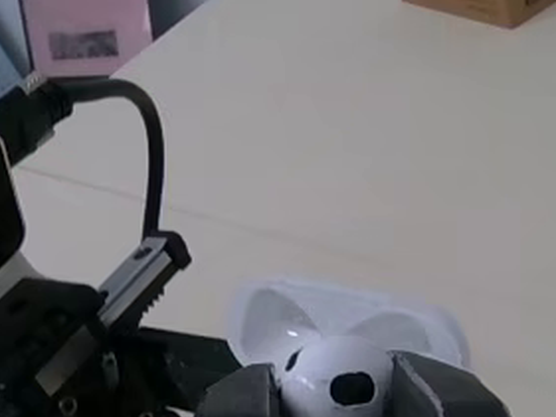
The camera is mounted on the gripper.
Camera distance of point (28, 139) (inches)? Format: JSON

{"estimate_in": 8.4}

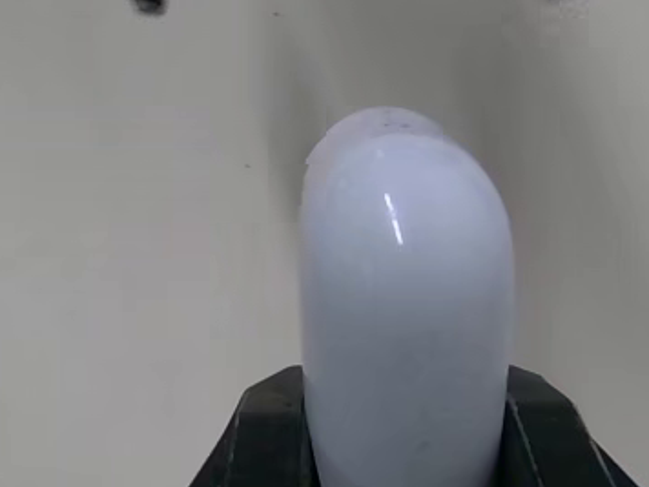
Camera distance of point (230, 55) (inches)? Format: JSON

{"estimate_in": 9.0}

